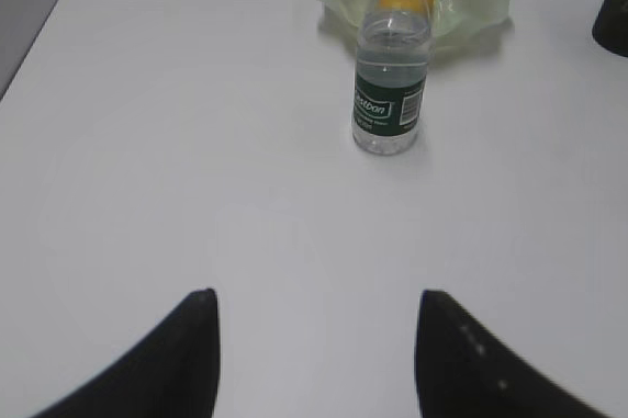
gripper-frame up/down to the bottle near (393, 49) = 1.0 in up
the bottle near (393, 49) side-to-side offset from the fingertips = 2.4 in to the right
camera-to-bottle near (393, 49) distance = 15.9 in
